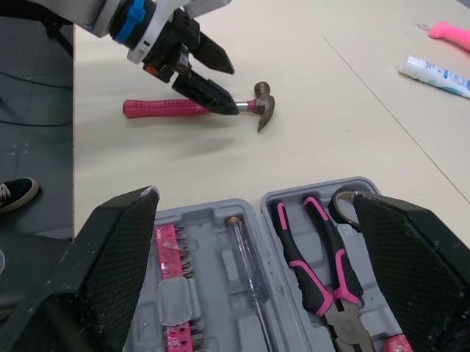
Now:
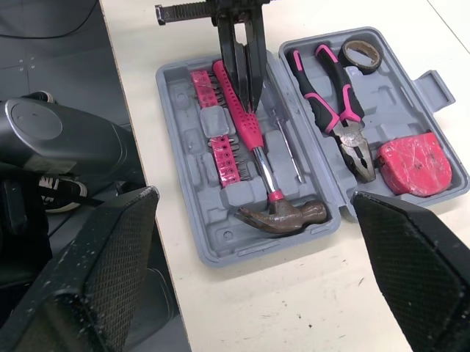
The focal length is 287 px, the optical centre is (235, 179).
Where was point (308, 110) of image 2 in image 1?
[293, 287]
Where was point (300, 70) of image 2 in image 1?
[285, 229]
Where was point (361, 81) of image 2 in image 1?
[356, 243]
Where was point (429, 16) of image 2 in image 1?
[421, 161]
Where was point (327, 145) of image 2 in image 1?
[318, 339]
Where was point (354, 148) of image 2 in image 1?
[353, 346]
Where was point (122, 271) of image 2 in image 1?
on the gripper
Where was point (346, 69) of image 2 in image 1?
[338, 227]
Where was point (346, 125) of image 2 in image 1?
[342, 309]
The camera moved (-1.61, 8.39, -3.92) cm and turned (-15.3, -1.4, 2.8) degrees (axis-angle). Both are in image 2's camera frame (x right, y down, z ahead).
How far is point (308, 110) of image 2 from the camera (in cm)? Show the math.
In image 1: (293, 287)
Lens distortion: small
With the camera's turn undone = (293, 287) rotated by (15.3, 1.4, -2.8) degrees = (300, 203)
Parallax in y = 203 - 110 = 93 px
Pixels from centre = 203 - 179 = 24 px
Depth = (focal length * move down - pixels from centre * move ahead) / parallax = (287 * 8.39 - 24 * (-3.92)) / 93 = (2407.93 - (-94.08)) / 93 = 2502.01 / 93 = 26.9 cm
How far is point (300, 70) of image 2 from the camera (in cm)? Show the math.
In image 1: (285, 229)
Lens distortion: small
With the camera's turn undone = (285, 229) rotated by (15.3, 1.4, -2.8) degrees = (292, 149)
Parallax in y = 149 - 70 = 79 px
Pixels from centre = 149 - 179 = -30 px
Depth = (focal length * move down - pixels from centre * move ahead) / parallax = (287 * 8.39 - (-30) * (-3.92)) / 79 = (2407.93 - 117.6) / 79 = 2290.33 / 79 = 29.0 cm
